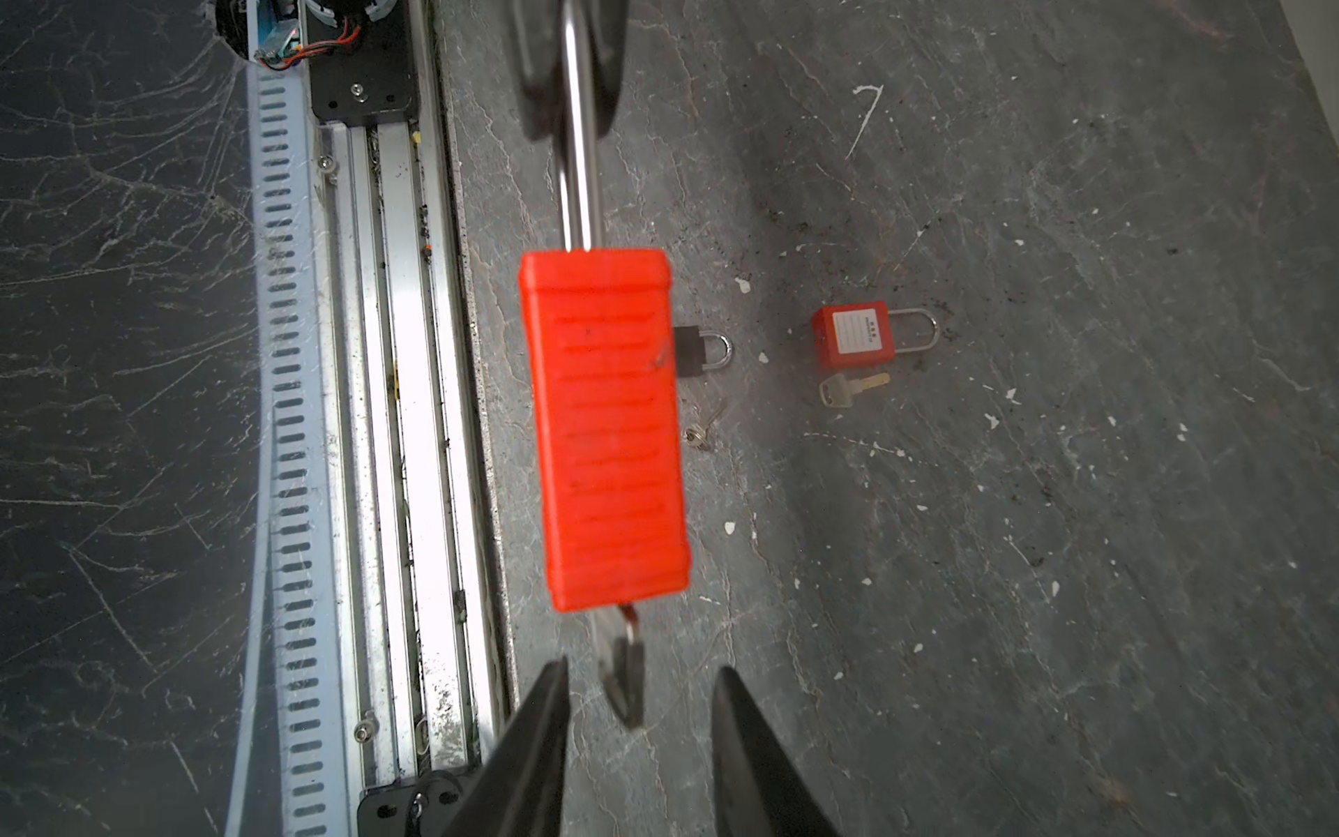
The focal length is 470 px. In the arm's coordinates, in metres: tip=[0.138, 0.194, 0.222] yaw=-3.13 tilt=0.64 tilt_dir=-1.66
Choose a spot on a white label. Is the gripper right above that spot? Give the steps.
White label: pixel (860, 333)
Going straight down, the gripper lands at: (611, 560)
Error right in the picture ≈ 0.166 m
Error up in the picture ≈ 0.139 m
Picture right, in the arm's axes = (cos(yaw), sin(yaw)) = (cos(-3.13), sin(-3.13)) = (-1.000, -0.012)
Picture up, in the arm's axes = (-sin(yaw), cos(yaw)) = (0.012, -1.000)
Move = error right × picture right + error up × picture up = 0.166 × (-1.000, -0.012) + 0.139 × (0.012, -1.000) = (-0.164, -0.141) m
Goal = tip + move = (0.138, 0.194) + (-0.164, -0.141) = (-0.026, 0.053) m
Length of the move = √((-0.164)² + (-0.141)²) = 0.216 m
Lined up (within 0.02 m)? 0.216 ≥ 0.02, so no
